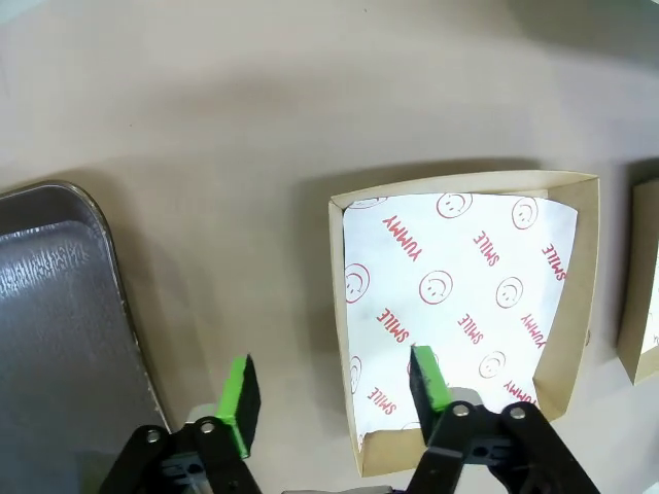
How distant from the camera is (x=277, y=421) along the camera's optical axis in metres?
0.189

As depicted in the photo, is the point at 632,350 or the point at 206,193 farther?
the point at 632,350

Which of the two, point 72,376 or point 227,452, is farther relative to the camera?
point 72,376

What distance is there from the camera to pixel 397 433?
0.190 meters

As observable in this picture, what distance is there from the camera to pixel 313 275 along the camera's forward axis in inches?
6.76

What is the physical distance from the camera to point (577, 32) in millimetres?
155

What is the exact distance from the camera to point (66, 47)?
0.133 metres

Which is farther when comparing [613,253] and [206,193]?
[613,253]

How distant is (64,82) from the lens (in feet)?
0.450

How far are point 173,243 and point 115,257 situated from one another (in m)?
0.033

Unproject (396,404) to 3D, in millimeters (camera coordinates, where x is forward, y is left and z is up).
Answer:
(191, -37, -84)

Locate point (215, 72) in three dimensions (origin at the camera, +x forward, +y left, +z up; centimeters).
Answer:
(14.7, 5.0, 7.9)

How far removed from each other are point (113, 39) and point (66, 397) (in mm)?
198

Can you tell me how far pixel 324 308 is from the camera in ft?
0.578

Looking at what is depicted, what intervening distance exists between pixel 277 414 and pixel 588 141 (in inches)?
9.18

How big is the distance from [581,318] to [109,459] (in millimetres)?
293

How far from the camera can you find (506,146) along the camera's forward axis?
0.549ft
